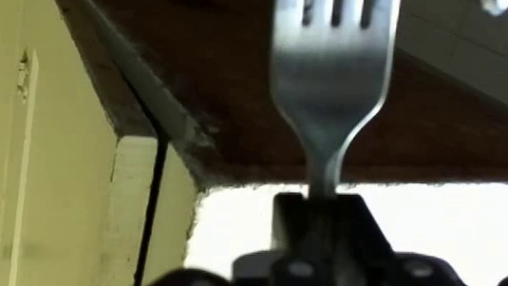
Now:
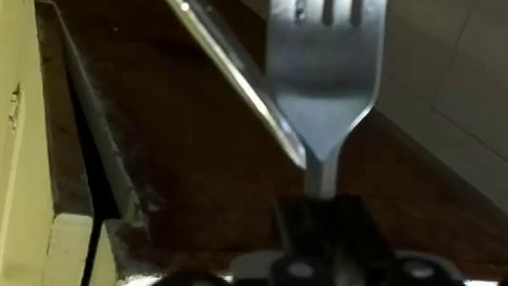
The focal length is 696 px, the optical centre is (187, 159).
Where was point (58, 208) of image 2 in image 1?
[120, 132]
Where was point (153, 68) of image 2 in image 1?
[173, 15]
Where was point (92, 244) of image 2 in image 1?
[157, 168]
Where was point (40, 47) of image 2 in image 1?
[57, 0]
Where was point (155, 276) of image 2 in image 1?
[235, 189]
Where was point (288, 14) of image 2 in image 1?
moved
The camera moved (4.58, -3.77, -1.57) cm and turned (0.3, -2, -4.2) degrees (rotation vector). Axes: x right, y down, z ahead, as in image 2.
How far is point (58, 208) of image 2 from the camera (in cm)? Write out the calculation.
Match in image 1: (120, 132)
Lens distortion: small
With the camera's turn undone = (120, 132) rotated by (-0.3, 2, 4.2) degrees = (146, 132)
Disparity in x = 146 - 58 = 88 px
Pixels from centre = 146 - 187 = -41 px
Depth = (focal length · move right - pixels from centre · move ahead) / disparity = (696 · 4.58 - (-41) · (-1.57)) / 88 = (3187.68 - 64.37) / 88 = 3123.31 / 88 = 35.5 cm
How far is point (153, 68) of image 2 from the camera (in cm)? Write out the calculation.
Match in image 1: (173, 15)
Lens distortion: small
With the camera's turn undone = (173, 15) rotated by (-0.3, 2, 4.2) degrees = (208, 19)
Disparity in x = 208 - 153 = 55 px
Pixels from centre = 208 - 187 = 21 px
Depth = (focal length · move right - pixels from centre · move ahead) / disparity = (696 · 4.58 - 21 · (-1.57)) / 55 = (3187.68 - (-32.97)) / 55 = 3220.65 / 55 = 58.6 cm
